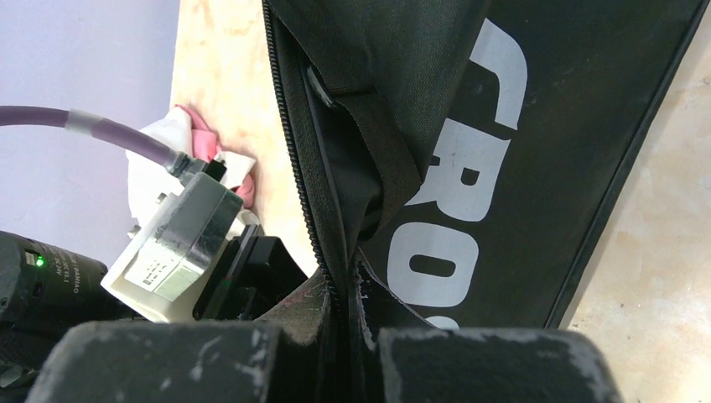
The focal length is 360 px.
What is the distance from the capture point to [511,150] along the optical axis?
202 millimetres

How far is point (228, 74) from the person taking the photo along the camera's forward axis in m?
0.48

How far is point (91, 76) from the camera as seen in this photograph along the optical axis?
1.841 feet

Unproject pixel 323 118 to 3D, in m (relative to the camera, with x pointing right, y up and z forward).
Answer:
(-0.010, 0.026, 0.111)

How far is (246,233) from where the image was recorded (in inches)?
8.48

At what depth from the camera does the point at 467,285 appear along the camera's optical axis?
203 mm

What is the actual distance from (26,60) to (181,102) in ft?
0.66

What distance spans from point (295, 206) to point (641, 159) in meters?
0.30

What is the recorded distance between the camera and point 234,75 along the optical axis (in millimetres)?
475

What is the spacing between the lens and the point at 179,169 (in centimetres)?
15.5

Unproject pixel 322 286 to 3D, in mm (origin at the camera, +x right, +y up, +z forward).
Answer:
(-9, -23, 99)

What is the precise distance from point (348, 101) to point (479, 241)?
12.4cm

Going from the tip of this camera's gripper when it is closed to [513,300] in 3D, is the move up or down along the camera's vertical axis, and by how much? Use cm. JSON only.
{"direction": "down", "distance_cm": 3.8}

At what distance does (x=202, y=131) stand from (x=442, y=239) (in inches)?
16.75

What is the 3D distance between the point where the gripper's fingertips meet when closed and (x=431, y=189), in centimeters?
6.0

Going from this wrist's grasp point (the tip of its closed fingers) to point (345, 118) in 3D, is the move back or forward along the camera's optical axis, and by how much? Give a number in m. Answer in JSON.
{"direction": "back", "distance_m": 0.031}

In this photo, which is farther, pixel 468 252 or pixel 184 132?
pixel 184 132

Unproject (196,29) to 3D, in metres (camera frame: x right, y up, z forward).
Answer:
(-0.242, 0.264, 0.545)

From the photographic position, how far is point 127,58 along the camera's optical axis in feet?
1.92

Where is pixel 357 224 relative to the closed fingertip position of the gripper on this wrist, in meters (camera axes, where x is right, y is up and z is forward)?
(0.005, 0.014, -0.034)

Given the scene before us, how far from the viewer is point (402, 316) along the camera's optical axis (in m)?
0.08

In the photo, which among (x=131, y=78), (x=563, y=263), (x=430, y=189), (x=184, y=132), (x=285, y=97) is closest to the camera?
(x=285, y=97)

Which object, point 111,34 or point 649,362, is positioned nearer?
point 649,362

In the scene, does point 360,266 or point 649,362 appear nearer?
point 360,266

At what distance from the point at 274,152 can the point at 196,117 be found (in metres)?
0.19

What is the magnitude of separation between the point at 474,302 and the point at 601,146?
11.4cm

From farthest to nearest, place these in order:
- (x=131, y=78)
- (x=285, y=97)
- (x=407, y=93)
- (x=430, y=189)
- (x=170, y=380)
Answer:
(x=131, y=78)
(x=430, y=189)
(x=407, y=93)
(x=285, y=97)
(x=170, y=380)
